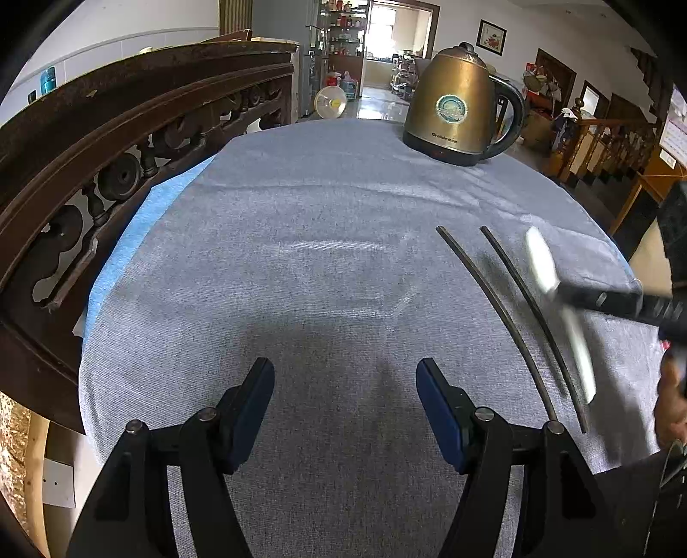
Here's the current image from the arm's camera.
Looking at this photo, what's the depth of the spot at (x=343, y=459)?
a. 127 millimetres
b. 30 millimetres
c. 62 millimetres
a. 127 millimetres
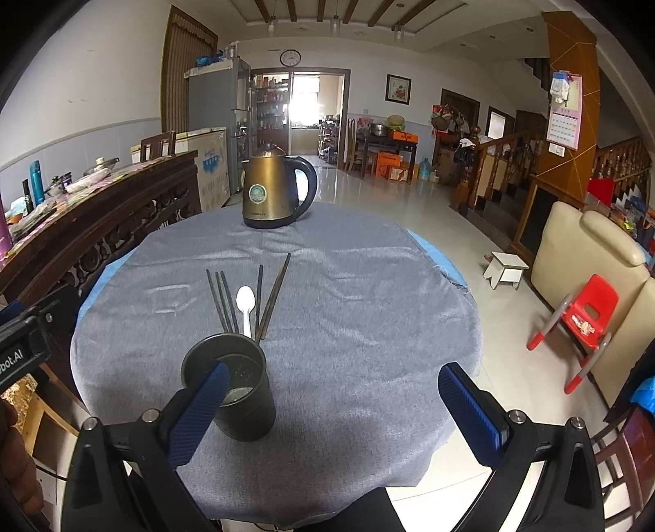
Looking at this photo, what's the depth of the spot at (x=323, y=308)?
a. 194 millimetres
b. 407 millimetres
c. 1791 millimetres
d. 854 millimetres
b. 407 millimetres
